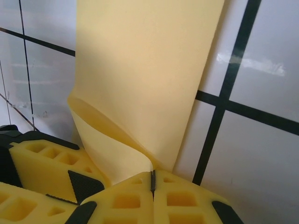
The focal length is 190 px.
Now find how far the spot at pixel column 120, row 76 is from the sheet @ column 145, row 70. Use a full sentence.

The sheet @ column 145, row 70 and the spot at pixel column 120, row 76 sit about 0.019 m from each other.

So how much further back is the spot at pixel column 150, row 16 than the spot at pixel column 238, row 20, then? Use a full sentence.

The front-to-back separation from the spot at pixel column 238, row 20 back to the spot at pixel column 150, row 16 is 0.021 m.

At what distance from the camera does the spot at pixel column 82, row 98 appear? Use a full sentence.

Relative to the camera, the spot at pixel column 82, row 98 sits at a depth of 0.133 m.

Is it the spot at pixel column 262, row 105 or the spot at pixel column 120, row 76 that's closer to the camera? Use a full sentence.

Of the spot at pixel column 120, row 76 and the spot at pixel column 262, row 105, the one nearer the lens is the spot at pixel column 262, row 105.

